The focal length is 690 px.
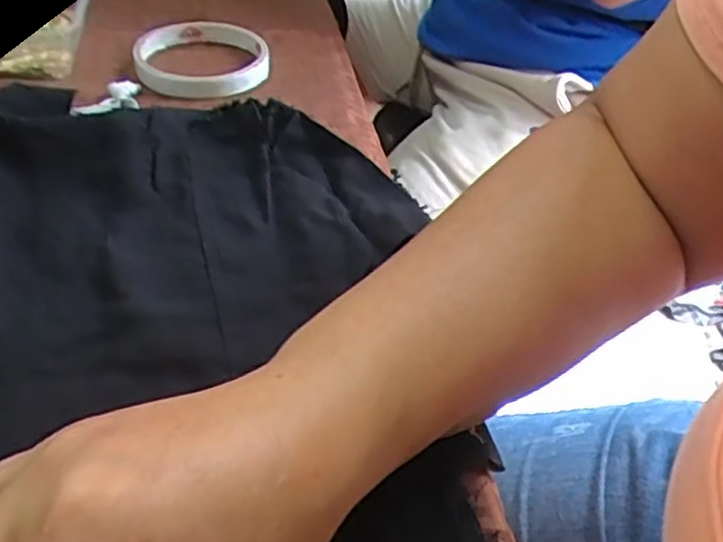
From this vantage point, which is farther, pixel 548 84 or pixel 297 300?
pixel 548 84

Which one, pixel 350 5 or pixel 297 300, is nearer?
pixel 297 300

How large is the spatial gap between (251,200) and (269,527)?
199mm

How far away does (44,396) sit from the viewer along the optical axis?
0.257m

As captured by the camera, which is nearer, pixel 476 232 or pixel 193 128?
pixel 476 232

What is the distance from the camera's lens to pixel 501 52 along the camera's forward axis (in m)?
0.691

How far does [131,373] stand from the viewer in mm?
260

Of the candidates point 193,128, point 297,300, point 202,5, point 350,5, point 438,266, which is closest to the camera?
point 438,266

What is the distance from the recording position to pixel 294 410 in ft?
0.617

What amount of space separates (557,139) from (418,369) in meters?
0.135

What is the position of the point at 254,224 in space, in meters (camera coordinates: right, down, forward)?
(-0.051, -0.022, 0.329)

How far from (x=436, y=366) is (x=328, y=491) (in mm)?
51

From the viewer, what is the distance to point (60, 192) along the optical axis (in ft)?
1.055

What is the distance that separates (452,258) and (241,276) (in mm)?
108

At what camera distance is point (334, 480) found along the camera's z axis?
0.592 feet

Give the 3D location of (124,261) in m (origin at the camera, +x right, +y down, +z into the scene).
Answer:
(-0.102, -0.004, 0.300)

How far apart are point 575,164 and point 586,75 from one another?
40.1 centimetres

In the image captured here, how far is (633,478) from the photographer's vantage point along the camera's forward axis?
385 mm

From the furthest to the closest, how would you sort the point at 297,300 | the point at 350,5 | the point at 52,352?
the point at 350,5 → the point at 297,300 → the point at 52,352

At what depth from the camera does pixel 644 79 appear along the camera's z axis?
261 mm

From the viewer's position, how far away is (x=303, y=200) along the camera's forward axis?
1.116 feet

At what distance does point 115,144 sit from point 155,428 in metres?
0.208

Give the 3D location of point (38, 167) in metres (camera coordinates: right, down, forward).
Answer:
(-0.150, -0.048, 0.322)
